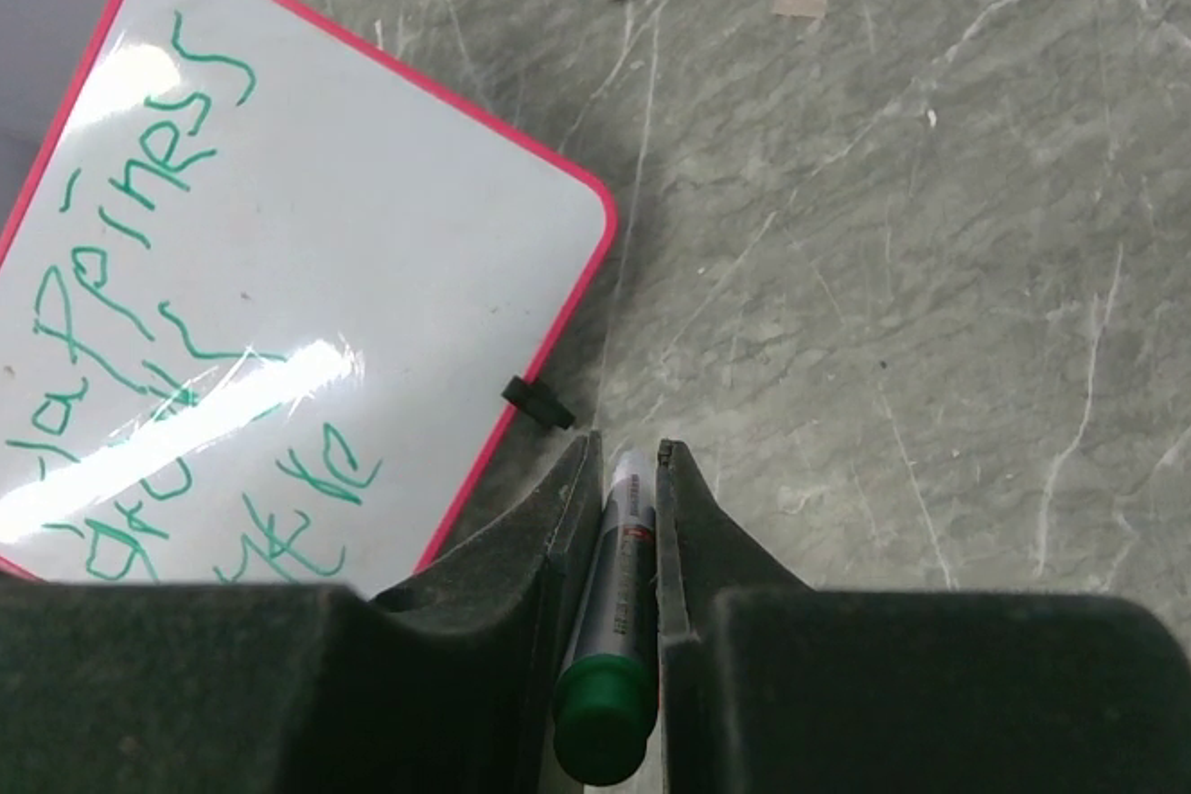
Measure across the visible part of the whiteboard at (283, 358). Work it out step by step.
True span ≈ 27.8 cm
Edges: (14, 208), (480, 468)
Apparent span = sqrt((480 - 14)^2 + (468 - 208)^2) = 534 px
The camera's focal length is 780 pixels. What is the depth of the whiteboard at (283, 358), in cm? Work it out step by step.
Distance from the camera = focal length * true span / apparent span = 780 * 27.8 / 534 = 40.6 cm
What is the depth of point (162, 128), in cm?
39.4
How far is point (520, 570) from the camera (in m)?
0.085
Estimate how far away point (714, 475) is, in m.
0.373
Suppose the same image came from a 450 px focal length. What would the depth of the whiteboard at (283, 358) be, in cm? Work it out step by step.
Distance from the camera = focal length * true span / apparent span = 450 * 27.8 / 534 = 23.4 cm
